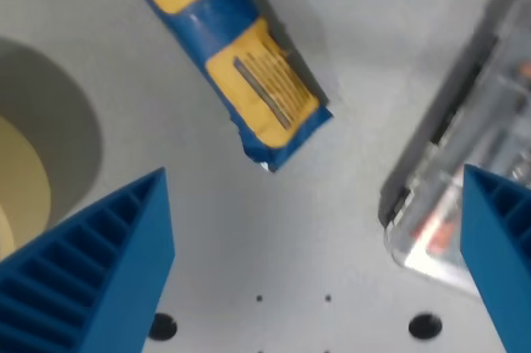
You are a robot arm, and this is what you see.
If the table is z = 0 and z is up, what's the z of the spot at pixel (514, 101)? 17 millimeters
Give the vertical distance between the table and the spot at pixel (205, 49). 28 millimeters
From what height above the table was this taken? 322 millimeters
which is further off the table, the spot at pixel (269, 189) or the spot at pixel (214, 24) the spot at pixel (214, 24)
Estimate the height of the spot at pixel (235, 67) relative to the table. 29 millimeters
